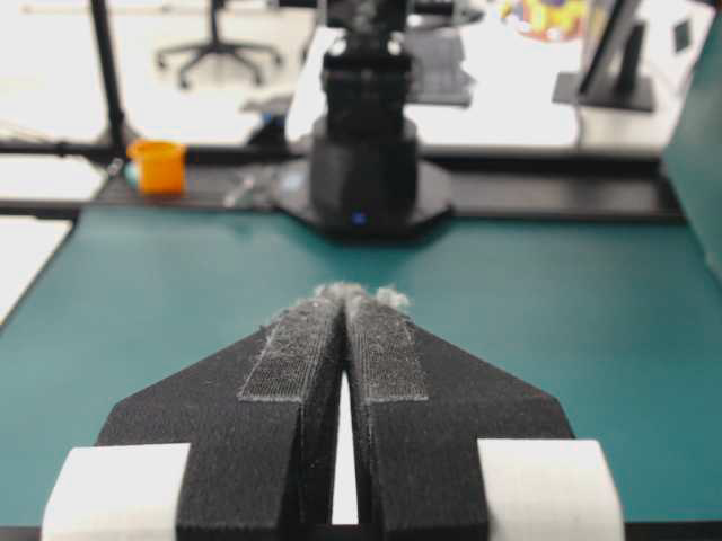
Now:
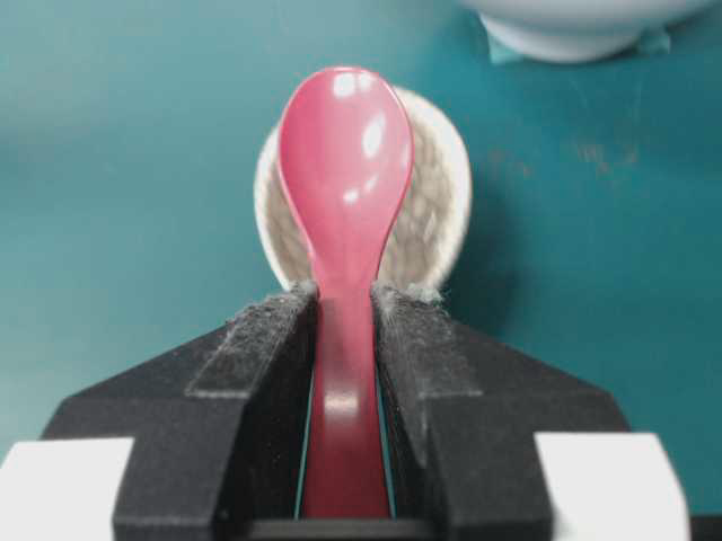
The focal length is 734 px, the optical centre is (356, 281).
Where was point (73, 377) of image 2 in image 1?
out of view
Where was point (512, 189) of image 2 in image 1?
out of view
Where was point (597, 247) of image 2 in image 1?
out of view
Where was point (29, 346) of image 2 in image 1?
out of view
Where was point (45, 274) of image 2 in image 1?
out of view
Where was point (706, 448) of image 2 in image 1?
out of view
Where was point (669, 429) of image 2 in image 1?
out of view
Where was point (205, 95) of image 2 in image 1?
out of view
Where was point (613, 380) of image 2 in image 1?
out of view
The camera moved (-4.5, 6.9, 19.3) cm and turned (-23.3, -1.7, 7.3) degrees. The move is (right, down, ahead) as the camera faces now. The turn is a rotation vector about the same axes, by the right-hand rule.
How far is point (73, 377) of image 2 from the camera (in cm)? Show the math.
In image 1: out of view, so can't triangulate
Depth by eye ≈ 22.0 cm
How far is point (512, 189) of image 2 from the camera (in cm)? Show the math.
In image 1: out of view, so can't triangulate
Depth by eye ≈ 24.4 cm
